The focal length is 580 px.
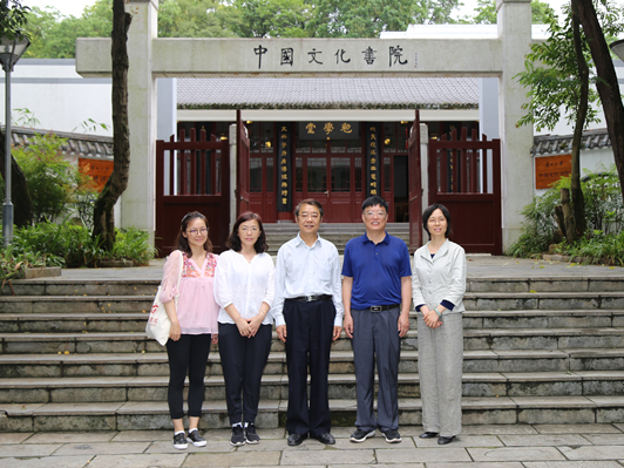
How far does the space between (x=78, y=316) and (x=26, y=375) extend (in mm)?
733

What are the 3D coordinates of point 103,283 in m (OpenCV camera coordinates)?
(-2.03, 0.48, 5.70)

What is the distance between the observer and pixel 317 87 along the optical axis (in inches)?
597

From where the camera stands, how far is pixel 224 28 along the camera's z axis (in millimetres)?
28423

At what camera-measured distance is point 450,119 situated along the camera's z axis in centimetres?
1428

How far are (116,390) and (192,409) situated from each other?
872 millimetres

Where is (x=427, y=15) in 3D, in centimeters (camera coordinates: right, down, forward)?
(582, -1099, 2930)

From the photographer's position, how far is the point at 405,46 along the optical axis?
978 centimetres

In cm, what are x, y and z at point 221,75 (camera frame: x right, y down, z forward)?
(-157, -273, 1005)

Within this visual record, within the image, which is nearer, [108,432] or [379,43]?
[108,432]

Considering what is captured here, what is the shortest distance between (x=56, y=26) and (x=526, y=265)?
2664cm

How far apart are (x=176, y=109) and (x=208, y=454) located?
11.5 m

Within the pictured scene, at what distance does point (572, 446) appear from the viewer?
3.66m

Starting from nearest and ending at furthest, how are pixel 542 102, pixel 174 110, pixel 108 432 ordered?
pixel 108 432 → pixel 542 102 → pixel 174 110

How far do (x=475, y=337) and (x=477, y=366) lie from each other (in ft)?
1.05

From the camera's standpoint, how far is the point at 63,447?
3772mm

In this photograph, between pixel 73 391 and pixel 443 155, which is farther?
pixel 443 155

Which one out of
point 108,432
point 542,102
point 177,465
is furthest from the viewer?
point 542,102

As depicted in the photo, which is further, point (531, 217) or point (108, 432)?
point (531, 217)

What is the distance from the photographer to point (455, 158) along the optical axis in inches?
389

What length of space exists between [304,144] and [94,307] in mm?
10662

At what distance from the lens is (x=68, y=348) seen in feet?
16.0

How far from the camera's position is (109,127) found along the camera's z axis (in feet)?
46.7
